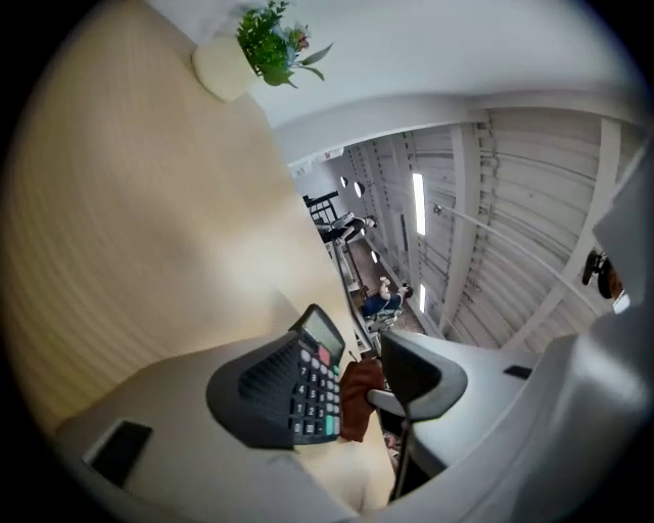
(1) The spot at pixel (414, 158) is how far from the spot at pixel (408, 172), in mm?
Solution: around 400 mm
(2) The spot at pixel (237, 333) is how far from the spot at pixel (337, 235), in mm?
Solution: around 2626 mm
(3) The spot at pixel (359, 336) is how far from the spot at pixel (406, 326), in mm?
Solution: around 3766 mm
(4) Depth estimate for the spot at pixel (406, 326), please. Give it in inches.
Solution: around 165.7 in
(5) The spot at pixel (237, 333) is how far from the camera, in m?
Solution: around 0.109 m
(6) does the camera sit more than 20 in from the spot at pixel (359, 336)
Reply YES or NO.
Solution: YES
